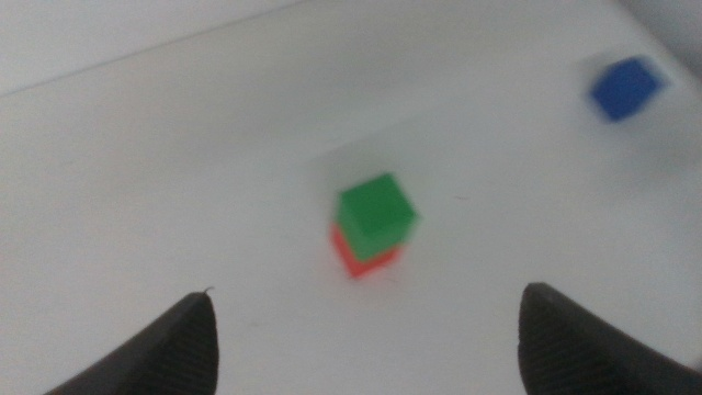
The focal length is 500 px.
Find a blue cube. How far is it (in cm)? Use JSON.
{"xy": [627, 86], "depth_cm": 55.7}
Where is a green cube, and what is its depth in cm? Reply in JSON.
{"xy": [376, 215], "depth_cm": 40.5}
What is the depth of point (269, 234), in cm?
49.7
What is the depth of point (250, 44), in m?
0.62
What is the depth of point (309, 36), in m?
0.64
